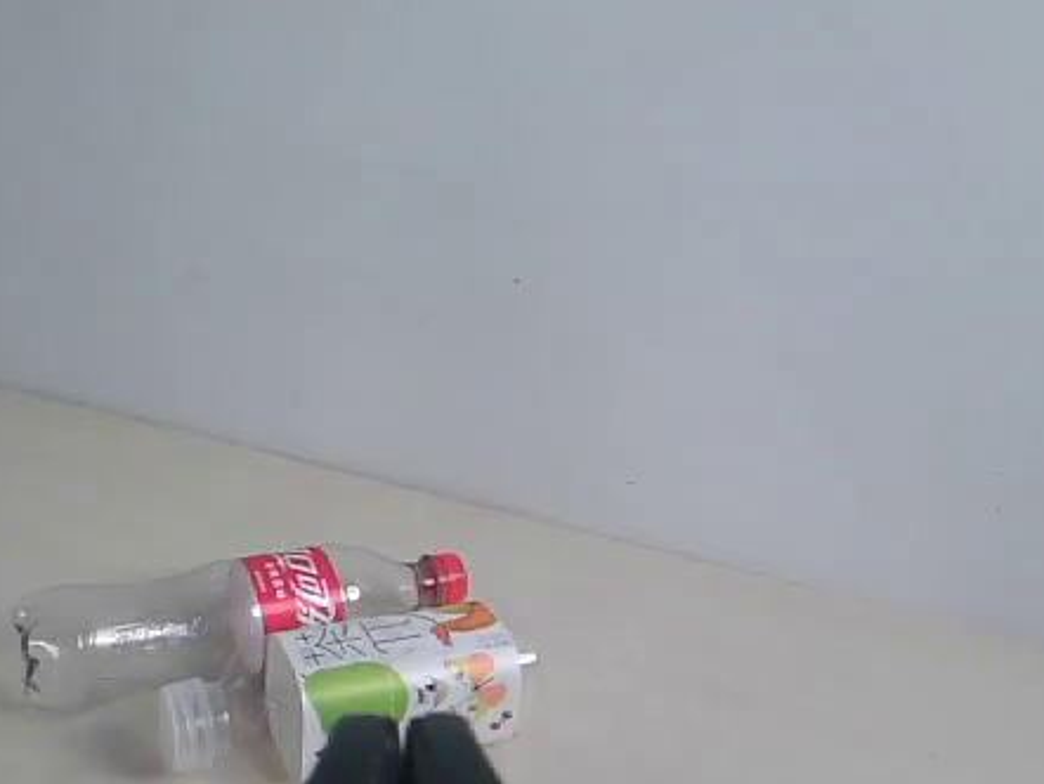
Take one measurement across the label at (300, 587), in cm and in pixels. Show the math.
Real size: about 4.5 cm
Opposite edges: (256, 595), (340, 581)
Size in the image = sqrt((340 - 256)^2 + (595 - 581)^2) = 85 px
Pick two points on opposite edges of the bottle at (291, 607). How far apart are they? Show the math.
Real size: about 23.6 cm
Opposite edges: (23, 654), (465, 578)
Size in the image = sqrt((465 - 23)^2 + (654 - 578)^2) = 448 px
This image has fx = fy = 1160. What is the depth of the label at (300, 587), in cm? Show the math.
Depth = focal length * real size / size in the image = 1160 * 4.5 / 85 = 61.4 cm
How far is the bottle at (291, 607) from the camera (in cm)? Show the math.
Depth = focal length * real size / size in the image = 1160 * 23.6 / 448 = 61.1 cm
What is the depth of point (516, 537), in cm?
76.6
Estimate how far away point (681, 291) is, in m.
0.695
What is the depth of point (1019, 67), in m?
0.585
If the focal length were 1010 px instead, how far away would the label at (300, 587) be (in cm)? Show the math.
Depth = focal length * real size / size in the image = 1010 * 4.5 / 85 = 53.5 cm
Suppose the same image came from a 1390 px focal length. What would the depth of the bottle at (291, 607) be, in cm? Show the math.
Depth = focal length * real size / size in the image = 1390 * 23.6 / 448 = 73.2 cm
